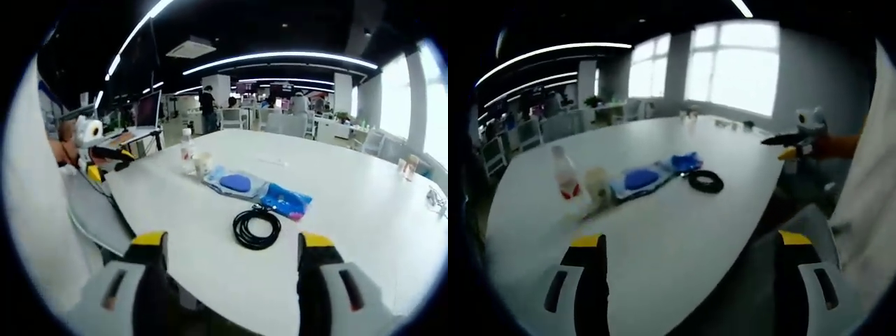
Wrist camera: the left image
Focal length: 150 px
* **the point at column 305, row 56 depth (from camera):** 309 centimetres.
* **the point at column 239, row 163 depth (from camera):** 66 centimetres.
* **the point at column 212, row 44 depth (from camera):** 258 centimetres.
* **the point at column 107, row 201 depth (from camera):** 41 centimetres.
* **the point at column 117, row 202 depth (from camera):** 40 centimetres.
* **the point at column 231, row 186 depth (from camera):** 47 centimetres.
